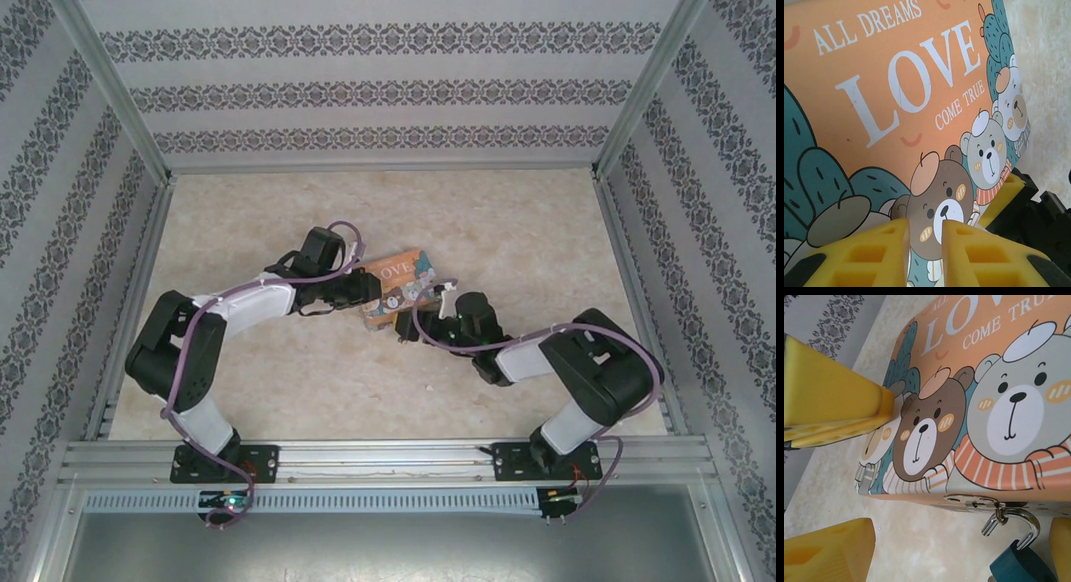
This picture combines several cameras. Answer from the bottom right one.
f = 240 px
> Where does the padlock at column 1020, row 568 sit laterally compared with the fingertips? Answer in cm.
right: 2.6 cm
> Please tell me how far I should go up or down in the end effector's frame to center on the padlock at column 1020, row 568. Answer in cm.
down: 2.3 cm
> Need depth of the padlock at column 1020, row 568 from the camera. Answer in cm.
~10.3 cm
